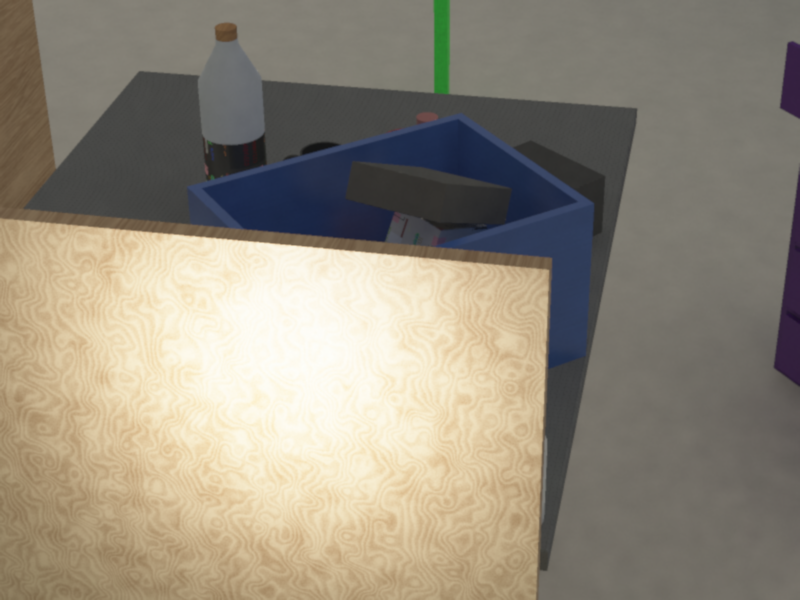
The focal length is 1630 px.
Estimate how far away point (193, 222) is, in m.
2.03
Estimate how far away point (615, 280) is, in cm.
353.6
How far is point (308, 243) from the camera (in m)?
1.40
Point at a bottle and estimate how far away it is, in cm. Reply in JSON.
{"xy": [231, 108], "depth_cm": 223.1}
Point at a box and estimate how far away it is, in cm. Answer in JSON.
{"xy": [428, 194], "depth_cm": 190.6}
